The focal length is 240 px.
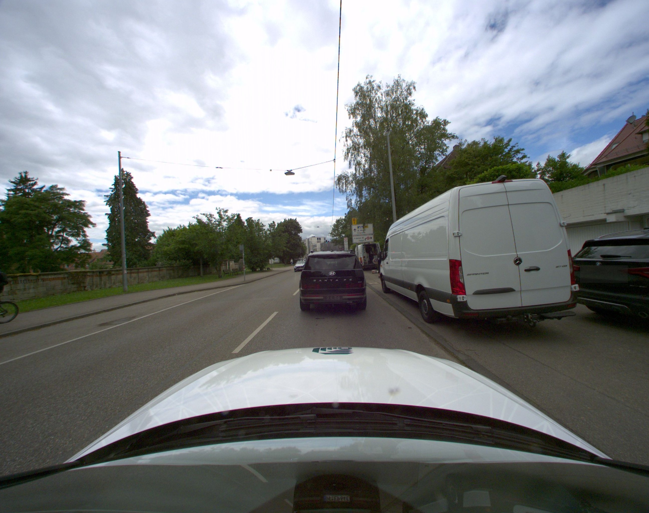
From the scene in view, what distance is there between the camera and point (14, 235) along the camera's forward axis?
34310mm

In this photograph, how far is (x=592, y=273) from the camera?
439cm

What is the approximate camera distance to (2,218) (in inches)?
1237

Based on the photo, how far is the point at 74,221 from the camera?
38.0 m

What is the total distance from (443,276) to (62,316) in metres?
11.8

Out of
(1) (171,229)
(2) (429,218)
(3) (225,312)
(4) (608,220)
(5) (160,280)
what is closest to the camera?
(2) (429,218)

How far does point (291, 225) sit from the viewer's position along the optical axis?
59.3 metres

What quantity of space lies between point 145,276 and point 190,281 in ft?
12.4

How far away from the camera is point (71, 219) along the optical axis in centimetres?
3741

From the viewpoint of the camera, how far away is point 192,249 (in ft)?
78.3

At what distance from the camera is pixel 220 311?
755 cm

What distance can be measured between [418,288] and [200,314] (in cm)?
630

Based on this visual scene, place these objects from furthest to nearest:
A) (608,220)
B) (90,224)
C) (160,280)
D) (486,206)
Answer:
(90,224), (160,280), (608,220), (486,206)

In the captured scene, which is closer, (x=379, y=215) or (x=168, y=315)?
(x=168, y=315)

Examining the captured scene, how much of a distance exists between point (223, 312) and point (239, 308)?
2.06 ft

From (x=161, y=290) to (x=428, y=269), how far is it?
15.9 metres

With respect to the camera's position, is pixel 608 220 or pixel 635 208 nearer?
pixel 635 208

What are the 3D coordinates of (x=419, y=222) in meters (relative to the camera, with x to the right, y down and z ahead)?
(2.04, -0.72, 5.47)

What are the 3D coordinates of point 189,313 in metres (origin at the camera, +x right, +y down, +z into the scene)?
(-4.39, 1.83, 7.65)

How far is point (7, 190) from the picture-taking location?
5656 centimetres

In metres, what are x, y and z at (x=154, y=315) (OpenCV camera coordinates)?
(-5.71, 1.96, 7.95)

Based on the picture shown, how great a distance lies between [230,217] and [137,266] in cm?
1043

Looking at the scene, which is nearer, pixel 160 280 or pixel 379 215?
pixel 379 215
